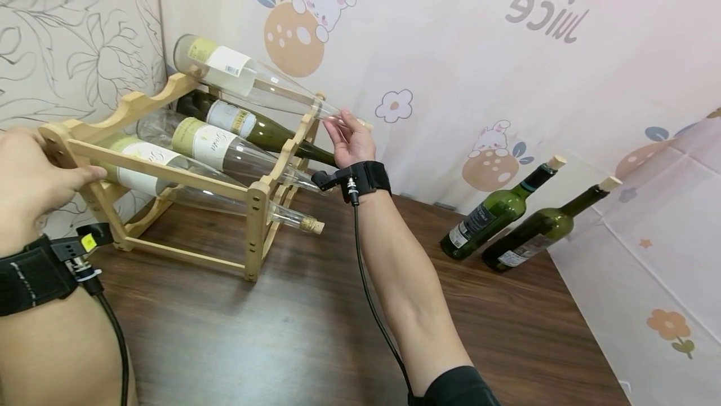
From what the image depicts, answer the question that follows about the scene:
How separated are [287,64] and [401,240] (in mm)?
459

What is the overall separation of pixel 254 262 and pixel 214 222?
17.8 cm

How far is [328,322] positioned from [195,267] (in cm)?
24.9

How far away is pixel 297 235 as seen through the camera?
0.545 meters

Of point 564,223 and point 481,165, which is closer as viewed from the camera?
point 564,223

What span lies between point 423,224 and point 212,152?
1.759 ft

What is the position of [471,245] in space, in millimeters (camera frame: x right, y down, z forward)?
(282, 108, 618)

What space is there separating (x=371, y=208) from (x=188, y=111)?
40.3 centimetres

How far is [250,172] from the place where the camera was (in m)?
0.527

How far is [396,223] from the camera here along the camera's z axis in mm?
359

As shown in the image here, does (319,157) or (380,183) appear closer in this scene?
(380,183)

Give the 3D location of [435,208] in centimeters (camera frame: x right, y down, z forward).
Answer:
(24.7, 1.5, 76.5)

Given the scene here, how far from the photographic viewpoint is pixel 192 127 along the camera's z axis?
1.360 feet

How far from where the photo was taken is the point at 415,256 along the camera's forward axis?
0.336m

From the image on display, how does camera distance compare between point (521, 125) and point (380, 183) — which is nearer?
point (380, 183)

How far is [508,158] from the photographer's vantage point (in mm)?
632

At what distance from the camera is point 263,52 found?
542 mm

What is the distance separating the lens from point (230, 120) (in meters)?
0.483

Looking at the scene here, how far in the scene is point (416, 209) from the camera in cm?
76.0

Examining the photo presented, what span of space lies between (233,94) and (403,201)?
537mm

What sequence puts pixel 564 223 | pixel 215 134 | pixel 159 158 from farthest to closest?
pixel 564 223, pixel 215 134, pixel 159 158

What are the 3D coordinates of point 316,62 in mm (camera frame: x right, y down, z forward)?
(-69, -307, 512)

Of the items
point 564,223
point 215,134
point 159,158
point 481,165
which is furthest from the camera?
point 481,165
